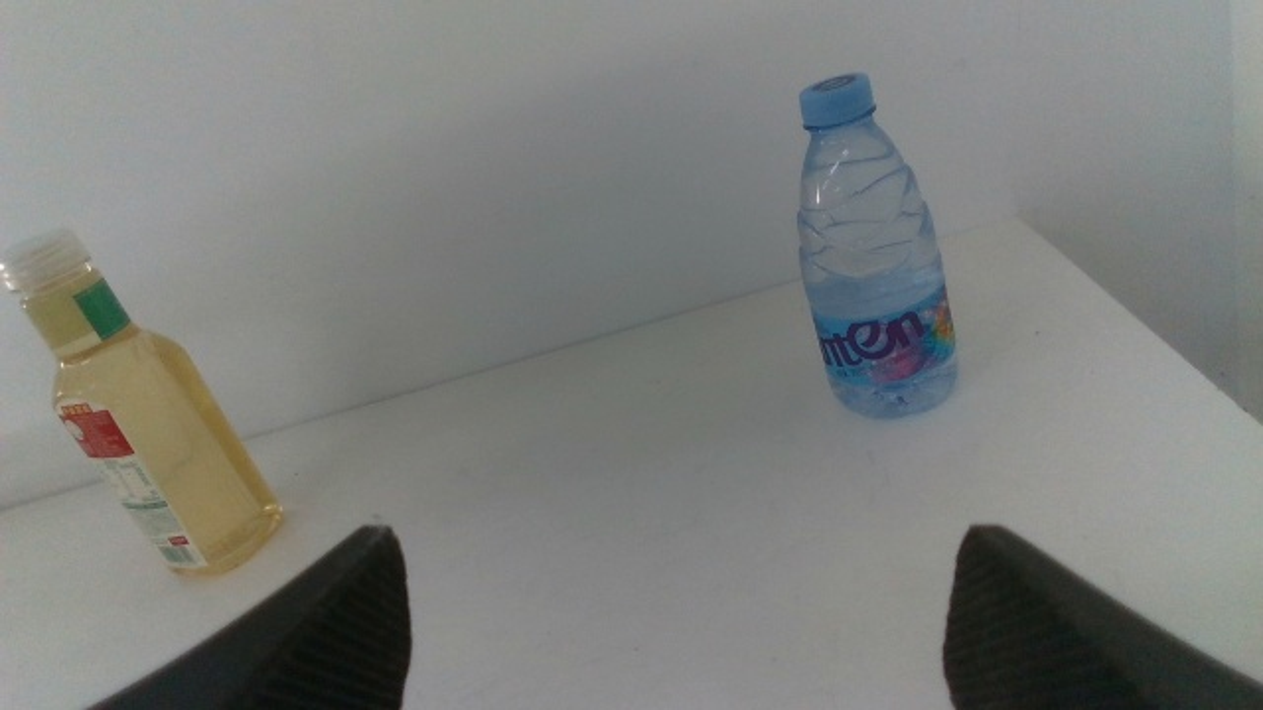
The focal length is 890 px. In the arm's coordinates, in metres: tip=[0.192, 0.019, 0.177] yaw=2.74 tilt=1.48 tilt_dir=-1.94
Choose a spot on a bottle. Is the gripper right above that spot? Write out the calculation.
Bottle: pixel (133, 403)
Going straight down, the gripper lands: below the image
Error right in the image ~ -0.302 m
Error up in the image ~ 0.320 m
Image right, in the arm's axes = (cos(yaw), sin(yaw)) = (cos(2.74), sin(2.74)) = (-0.920, 0.391)
Image up, in the arm's axes = (-sin(yaw), cos(yaw)) = (-0.391, -0.920)
Move = error right * image right + error up * image up = -0.302 * (-0.920, 0.391) + 0.320 * (-0.391, -0.920) = (0.153, -0.412) m
Goal = tip + move = (0.192, 0.019) + (0.153, -0.412) = (0.345, -0.393) m
Distance to move = sqrt(0.153**2 + (-0.412)**2) = 0.439 m
Lined up (within 0.02 m)? 0.439 >= 0.02, so no
